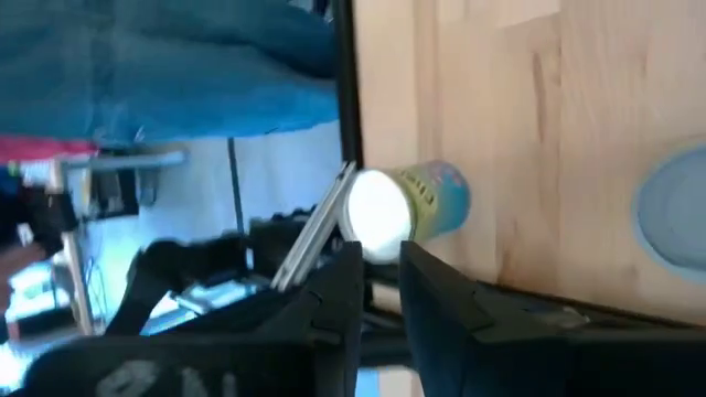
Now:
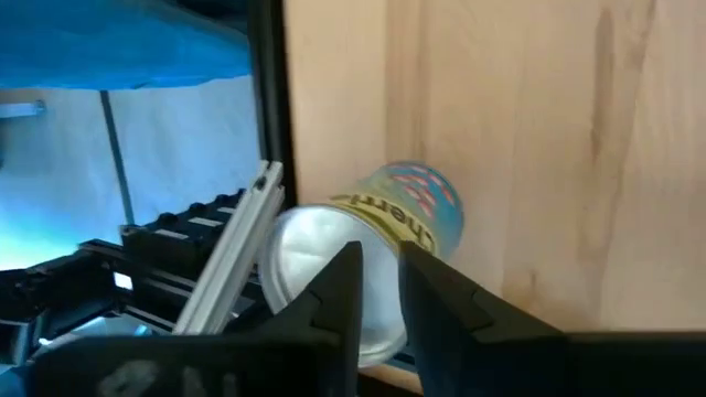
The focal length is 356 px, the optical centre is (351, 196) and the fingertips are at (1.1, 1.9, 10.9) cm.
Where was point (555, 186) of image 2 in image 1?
[520, 163]
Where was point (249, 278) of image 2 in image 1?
[329, 237]
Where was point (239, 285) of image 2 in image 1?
[319, 245]
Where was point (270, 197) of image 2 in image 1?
[346, 185]
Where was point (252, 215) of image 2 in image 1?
[333, 197]
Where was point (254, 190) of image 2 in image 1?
[336, 180]
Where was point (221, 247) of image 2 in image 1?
[309, 221]
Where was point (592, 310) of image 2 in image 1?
[555, 246]
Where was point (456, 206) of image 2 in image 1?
[461, 185]
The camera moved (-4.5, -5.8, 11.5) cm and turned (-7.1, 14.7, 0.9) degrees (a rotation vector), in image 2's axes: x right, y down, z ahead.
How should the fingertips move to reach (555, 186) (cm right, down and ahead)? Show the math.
Same point in image 1: (520, 163)
Lens distortion: small
With the camera's turn undone = (520, 163) rotated by (7.1, -14.7, -0.9) degrees = (419, 120)
Disparity in x = 419 − 555 = -136 px
Pixels from centre = 419 − 351 = 68 px
Depth = (focal length × move right − pixels from centre × move ahead) / disparity = (356 × (-4.5) − 68 × 11.5) / (-136) = (-1602 − 782) / (-136) = -2384 / (-136) = 17.5 cm
Right of the camera = (x − centre x) × depth / focal length = (555 − 351) × 17.5 / 356 = 10.0 cm
Down from the camera = (y − centre y) × depth / focal length = (186 − 196) × 17.5 / 356 = -0.5 cm
From the fingertips = (right, down, depth) − fingertips = (10.0, -0.5, 17.5) − (1.1, 1.9, 10.9) = (8.9, -2.4, 6.6) cm
Is that point where the fingertips would close? no
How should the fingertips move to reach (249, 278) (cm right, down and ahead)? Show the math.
Same point in image 1: (329, 237)
Lens distortion: small
With the camera's turn undone = (329, 237) rotated by (7.1, -14.7, -0.9) degrees = (234, 195)
Disparity in y = 195 − 278 = -83 px
Pixels from centre = 195 − 196 = -1 px
Depth = (focal length × move down − pixels from centre × move ahead) / disparity = (356 × (-5.8) − (-1) × 11.5) / (-83) = (-2064.8 − (-11.5)) / (-83) = -2053.3 / (-83) = 24.7 cm
Right of the camera = (x − centre x) × depth / focal length = (249 − 351) × 24.7 / 356 = -7.1 cm
Down from the camera = (y − centre y) × depth / focal length = (278 − 196) × 24.7 / 356 = 5.7 cm
From the fingertips = (right, down, depth) − fingertips = (-7.1, 5.7, 24.7) − (1.1, 1.9, 10.9) = (-8.2, 3.8, 13.8) cm
Is that point where the fingertips would close? no
